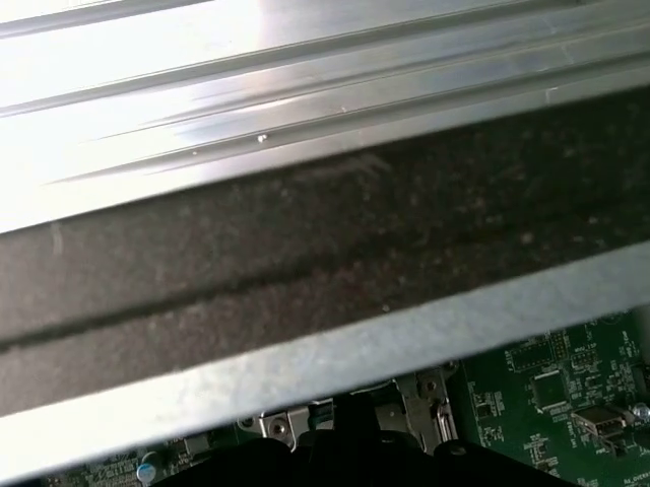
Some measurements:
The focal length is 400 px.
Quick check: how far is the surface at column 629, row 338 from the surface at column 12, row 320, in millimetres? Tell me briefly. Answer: Around 240 mm.
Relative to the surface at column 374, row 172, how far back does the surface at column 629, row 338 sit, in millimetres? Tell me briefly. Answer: Around 163 mm deeper.
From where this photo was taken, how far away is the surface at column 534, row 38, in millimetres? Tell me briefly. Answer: About 214 mm from the camera.
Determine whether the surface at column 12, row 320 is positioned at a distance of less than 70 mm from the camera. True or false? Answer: true
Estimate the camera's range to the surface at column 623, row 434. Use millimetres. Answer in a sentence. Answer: It's about 192 mm away.
